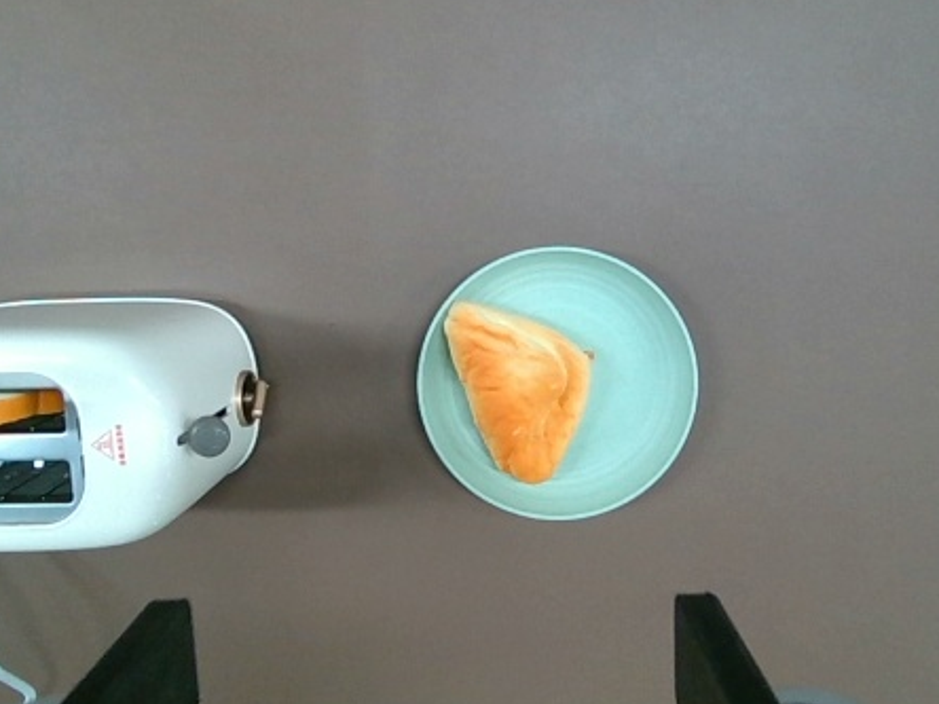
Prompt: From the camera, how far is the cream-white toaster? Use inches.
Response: Depth: 18.6 inches.

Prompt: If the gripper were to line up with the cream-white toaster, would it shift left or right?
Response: My answer: left.

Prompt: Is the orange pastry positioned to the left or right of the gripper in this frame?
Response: Right for the orange pastry.

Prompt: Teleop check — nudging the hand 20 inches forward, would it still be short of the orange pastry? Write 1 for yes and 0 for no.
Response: 0

